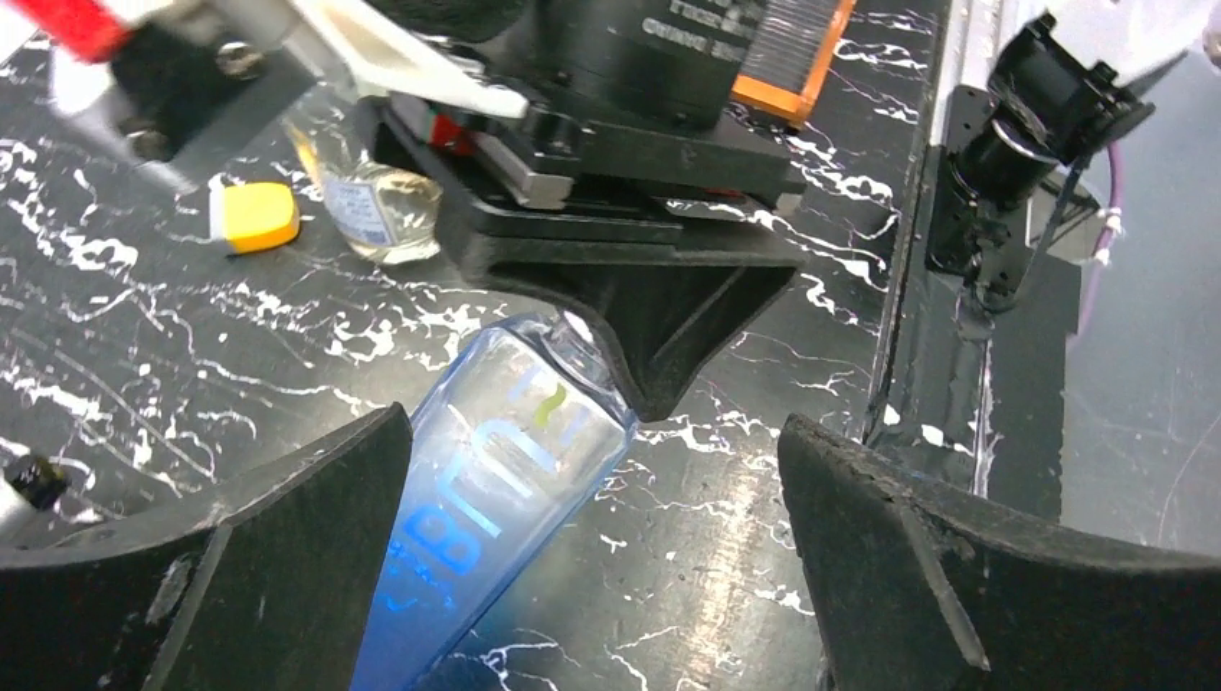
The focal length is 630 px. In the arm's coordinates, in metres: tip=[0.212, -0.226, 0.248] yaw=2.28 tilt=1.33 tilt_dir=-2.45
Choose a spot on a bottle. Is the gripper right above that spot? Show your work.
Bottle: at (523, 421)
Going straight down, the gripper lands at: (580, 471)
Gap right in the image: about -0.018 m
Gap up in the image: about 0.016 m
Image right, in the arm's axes = (cos(yaw), sin(yaw)) = (cos(2.28), sin(2.28)) = (-0.651, 0.759)
Image up, in the arm's axes = (-sin(yaw), cos(yaw)) = (-0.759, -0.651)
Move = gap right * image right + gap up * image up = -0.018 * (-0.651, 0.759) + 0.016 * (-0.759, -0.651) = (0.000, -0.024) m
New position = tip + move = (0.212, -0.226) + (0.000, -0.024) = (0.212, -0.250) m
Length of the move = sqrt(0.000^2 + (-0.024)^2) = 0.024 m
Lined up (within 0.02 m)? 0.024 >= 0.02, so no
